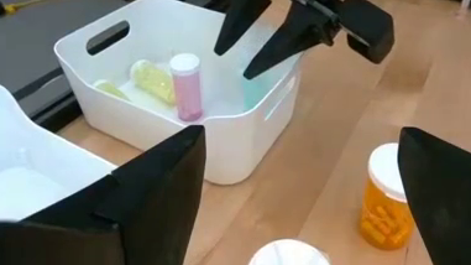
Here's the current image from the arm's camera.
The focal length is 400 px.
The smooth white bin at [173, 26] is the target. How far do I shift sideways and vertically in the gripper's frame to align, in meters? The in-plane displacement from the gripper axis to the smooth white bin at [173, 26] amounts to 0.112 meters left and 0.039 meters down.
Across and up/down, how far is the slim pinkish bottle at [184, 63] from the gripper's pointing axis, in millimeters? It's 82 millimeters left and 51 millimeters down in the gripper's frame.
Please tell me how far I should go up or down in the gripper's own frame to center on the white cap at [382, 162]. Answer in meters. In the end effector's frame, the vertical correction needed to align with the white cap at [382, 162] is 0.085 meters down.
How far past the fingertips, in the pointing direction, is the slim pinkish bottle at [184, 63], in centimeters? Around 23.5 centimeters forward.
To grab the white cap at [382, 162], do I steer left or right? Hmm, right.
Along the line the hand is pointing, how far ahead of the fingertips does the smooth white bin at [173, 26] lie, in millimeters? Still 329 millimeters.
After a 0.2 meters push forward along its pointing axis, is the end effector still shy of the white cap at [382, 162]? no
